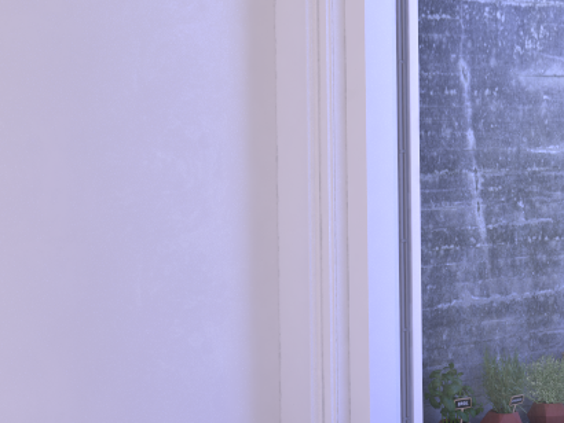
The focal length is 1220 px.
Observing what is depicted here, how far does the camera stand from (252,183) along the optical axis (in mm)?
3887

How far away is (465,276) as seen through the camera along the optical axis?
3.88 m

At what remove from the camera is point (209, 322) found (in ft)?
12.5

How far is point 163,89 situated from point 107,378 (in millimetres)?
874

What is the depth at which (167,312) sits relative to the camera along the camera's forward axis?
12.2 ft

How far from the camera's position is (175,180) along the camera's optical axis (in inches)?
146

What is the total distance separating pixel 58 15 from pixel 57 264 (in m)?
0.71

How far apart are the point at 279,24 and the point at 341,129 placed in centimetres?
43

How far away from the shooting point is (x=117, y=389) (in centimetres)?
361

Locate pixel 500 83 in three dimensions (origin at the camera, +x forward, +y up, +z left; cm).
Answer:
(386, 41, -69)

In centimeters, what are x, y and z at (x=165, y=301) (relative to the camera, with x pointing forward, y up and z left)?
(370, -27, 35)

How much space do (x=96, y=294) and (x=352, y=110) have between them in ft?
3.11

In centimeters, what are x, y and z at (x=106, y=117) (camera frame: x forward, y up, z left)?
(355, 28, 51)

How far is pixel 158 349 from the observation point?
370 cm

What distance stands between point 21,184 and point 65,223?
7.0 inches

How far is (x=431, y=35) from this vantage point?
380 centimetres

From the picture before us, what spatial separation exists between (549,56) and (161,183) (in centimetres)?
130

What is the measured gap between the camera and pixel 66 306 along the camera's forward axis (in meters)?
3.50
